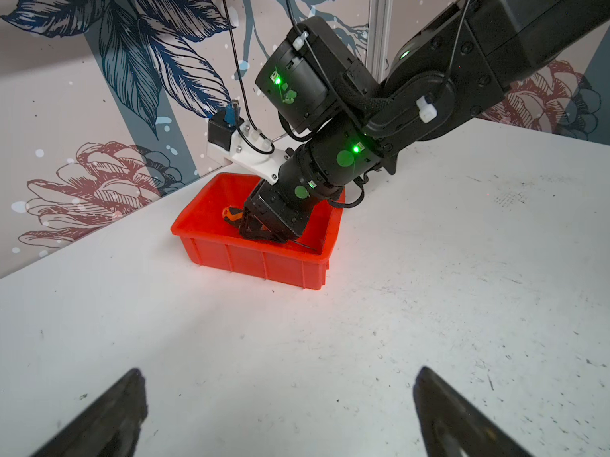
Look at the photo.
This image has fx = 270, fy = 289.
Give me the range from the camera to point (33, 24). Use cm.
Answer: approx. 31.0 cm
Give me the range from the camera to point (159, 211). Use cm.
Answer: approx. 44.1 cm
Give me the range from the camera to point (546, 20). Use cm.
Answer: approx. 16.1 cm
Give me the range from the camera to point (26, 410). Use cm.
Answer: approx. 22.9 cm
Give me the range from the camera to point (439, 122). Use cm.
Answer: approx. 19.1 cm
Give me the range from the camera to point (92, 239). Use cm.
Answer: approx. 39.8 cm
